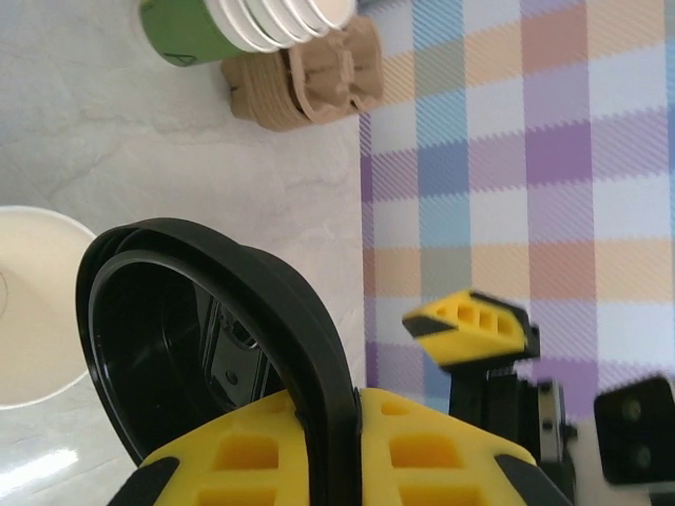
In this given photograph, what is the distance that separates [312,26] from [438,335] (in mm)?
230

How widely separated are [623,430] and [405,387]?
599 millimetres

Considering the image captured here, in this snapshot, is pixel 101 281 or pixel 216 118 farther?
pixel 216 118

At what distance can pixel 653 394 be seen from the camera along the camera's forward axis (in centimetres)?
16.6

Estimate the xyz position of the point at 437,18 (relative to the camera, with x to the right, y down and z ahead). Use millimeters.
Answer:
(183, -410, 712)

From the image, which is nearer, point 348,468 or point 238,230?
point 348,468

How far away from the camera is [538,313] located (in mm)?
639

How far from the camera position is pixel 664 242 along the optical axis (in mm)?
557

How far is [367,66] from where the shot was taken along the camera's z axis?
0.529 metres

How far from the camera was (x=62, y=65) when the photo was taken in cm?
29.8

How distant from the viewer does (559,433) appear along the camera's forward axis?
8.26 inches

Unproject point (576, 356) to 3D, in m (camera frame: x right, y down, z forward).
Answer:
(0.366, 0.153, 0.613)

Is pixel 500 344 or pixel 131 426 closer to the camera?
pixel 131 426

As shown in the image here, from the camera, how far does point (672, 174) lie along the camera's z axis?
1.817 feet

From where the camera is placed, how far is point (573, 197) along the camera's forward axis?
2.012 feet

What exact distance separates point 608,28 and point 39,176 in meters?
0.724

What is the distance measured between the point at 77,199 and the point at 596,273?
25.58 inches
